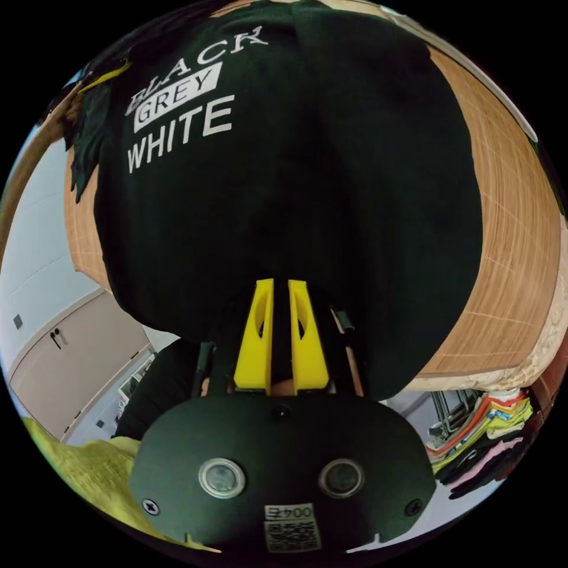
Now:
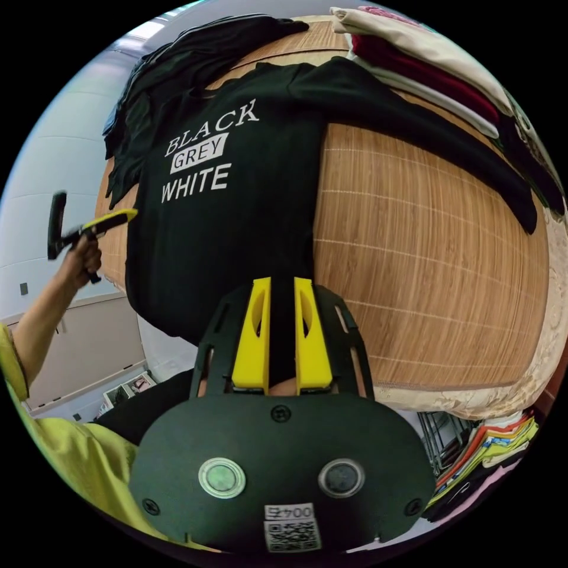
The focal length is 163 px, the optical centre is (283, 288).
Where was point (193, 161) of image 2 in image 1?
[166, 107]
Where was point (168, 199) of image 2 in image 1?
[137, 165]
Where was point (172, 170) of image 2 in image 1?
[136, 127]
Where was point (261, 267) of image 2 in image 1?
[308, 255]
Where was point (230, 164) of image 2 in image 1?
[232, 97]
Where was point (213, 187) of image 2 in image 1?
[206, 133]
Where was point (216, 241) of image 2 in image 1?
[223, 217]
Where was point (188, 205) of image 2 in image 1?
[167, 166]
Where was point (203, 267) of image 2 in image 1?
[207, 258]
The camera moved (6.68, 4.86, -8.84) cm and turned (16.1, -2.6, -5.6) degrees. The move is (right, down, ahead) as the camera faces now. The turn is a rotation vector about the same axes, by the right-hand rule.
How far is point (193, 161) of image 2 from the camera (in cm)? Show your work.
In image 1: (166, 107)
Lens distortion: too large to triangulate
Depth by eye ≈ 27.1 cm
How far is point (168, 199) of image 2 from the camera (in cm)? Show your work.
In image 1: (137, 165)
Lens distortion: too large to triangulate
Depth by eye ≈ 30.0 cm
